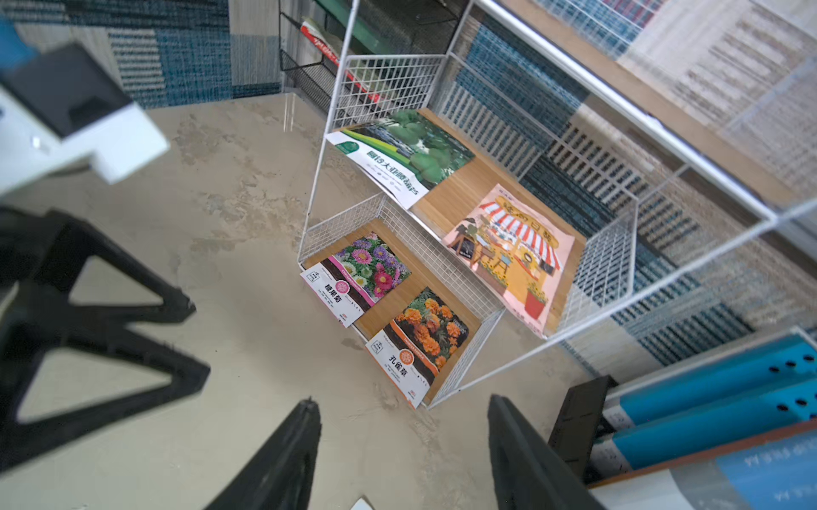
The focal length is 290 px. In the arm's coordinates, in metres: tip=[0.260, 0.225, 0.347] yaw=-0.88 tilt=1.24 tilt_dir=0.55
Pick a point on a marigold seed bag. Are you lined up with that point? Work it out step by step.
Marigold seed bag: pixel (419, 345)
Spot straight below the gripper: (289, 499)
Gap right in the picture ≈ 0.154 m
Gap up in the picture ≈ 0.191 m
Picture right, in the arm's axes = (cos(yaw), sin(yaw)) = (cos(-0.88), sin(-0.88)) = (0.637, -0.771)
Picture up, in the arm's axes = (-sin(yaw), cos(yaw)) = (0.771, 0.637)
Move = gap right · picture right + gap up · picture up = 0.154 · (0.637, -0.771) + 0.191 · (0.771, 0.637) = (0.245, 0.003) m
Target = tip + move = (0.260, 0.225) + (0.245, 0.003) = (0.505, 0.228) m
Length of the move = √(0.245² + 0.003²) = 0.245 m
Lined up (within 0.02 m)? 0.245 ≥ 0.02, so no
